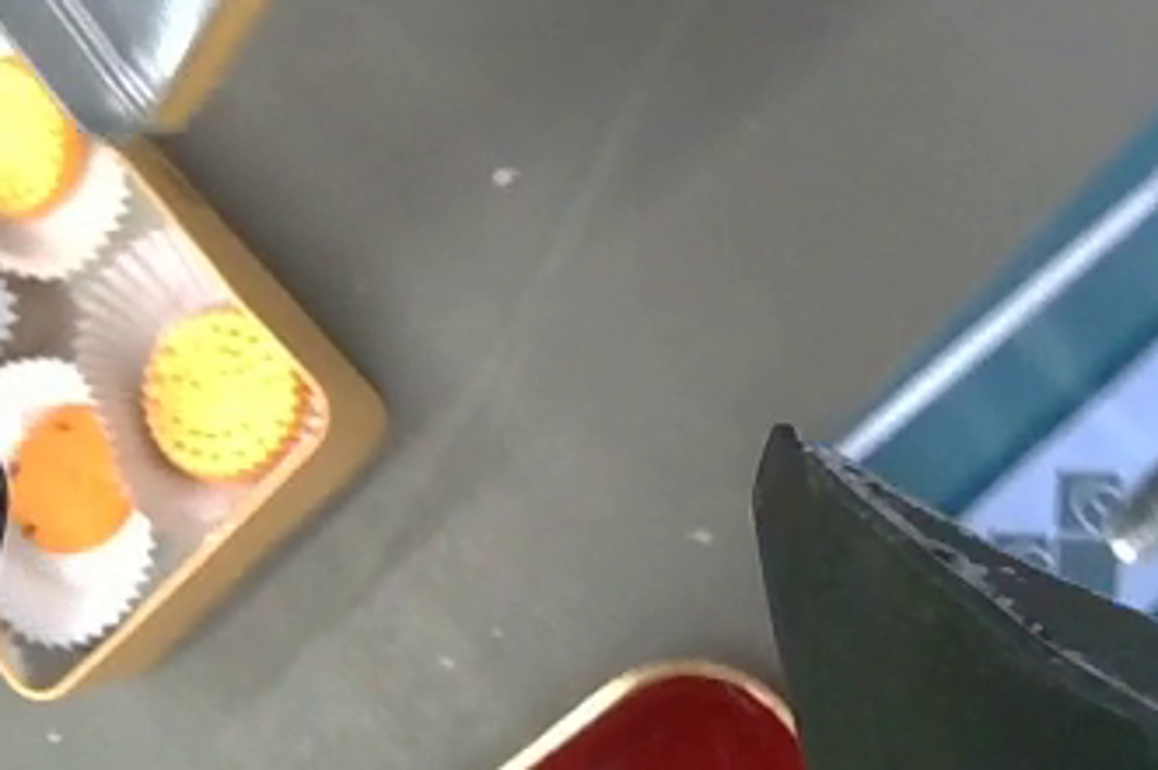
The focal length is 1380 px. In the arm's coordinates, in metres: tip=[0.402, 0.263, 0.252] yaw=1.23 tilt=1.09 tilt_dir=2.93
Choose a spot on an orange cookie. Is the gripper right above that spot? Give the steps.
Orange cookie: at (68, 491)
Where the gripper would land: (601, 530)
Gap right in the picture ≈ -0.153 m
Gap up in the picture ≈ 0.010 m
Picture right, in the arm's axes = (cos(yaw), sin(yaw)) = (cos(1.23), sin(1.23)) = (0.334, 0.942)
Picture up, in the arm's axes = (-sin(yaw), cos(yaw)) = (-0.942, 0.334)
Move = gap right × picture right + gap up × picture up = -0.153 × (0.334, 0.942) + 0.010 × (-0.942, 0.334) = (-0.061, -0.141) m
Goal = tip + move = (0.402, 0.263) + (-0.061, -0.141) = (0.341, 0.122) m
Length of the move = √((-0.061)² + (-0.141)²) = 0.154 m
Lined up (within 0.02 m)? 0.154 ≥ 0.02, so no
